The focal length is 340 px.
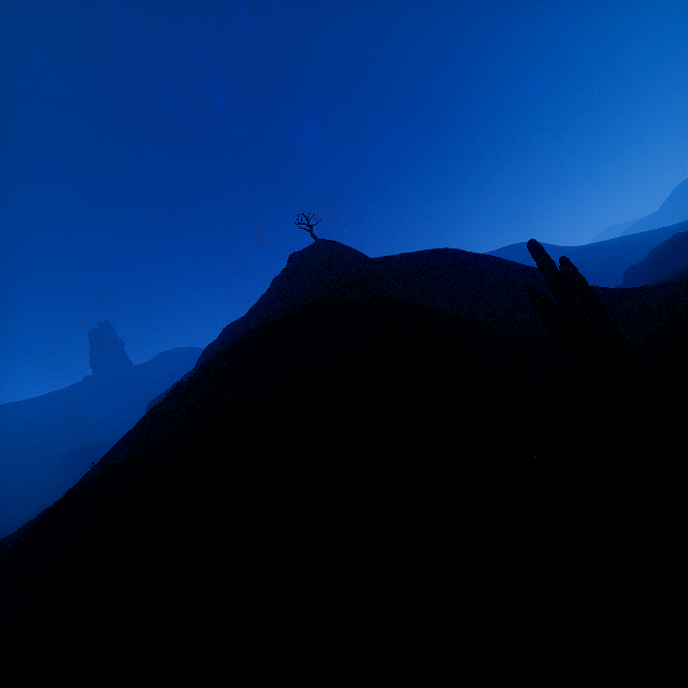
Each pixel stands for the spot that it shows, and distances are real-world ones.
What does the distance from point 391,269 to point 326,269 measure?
28.1 feet

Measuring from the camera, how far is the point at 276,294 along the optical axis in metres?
36.2

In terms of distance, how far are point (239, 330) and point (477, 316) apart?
25.8 m

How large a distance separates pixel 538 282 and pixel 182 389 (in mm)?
24302

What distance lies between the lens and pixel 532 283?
974 inches

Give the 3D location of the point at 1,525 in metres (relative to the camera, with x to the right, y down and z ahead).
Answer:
(-68.74, 36.37, 69.06)

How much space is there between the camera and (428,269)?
1123 inches

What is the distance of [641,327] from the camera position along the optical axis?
13578 mm

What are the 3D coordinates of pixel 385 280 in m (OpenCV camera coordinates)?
(2.83, -4.37, 23.50)

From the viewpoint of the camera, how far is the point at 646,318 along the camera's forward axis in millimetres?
15484

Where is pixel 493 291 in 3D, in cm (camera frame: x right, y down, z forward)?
(1125, -391, 2580)

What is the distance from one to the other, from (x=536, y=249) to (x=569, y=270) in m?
1.18

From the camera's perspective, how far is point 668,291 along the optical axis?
18.8 m

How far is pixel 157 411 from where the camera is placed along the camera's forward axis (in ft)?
56.5

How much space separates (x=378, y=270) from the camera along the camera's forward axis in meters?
25.3

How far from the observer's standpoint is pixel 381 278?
22812mm

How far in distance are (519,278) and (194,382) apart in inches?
943
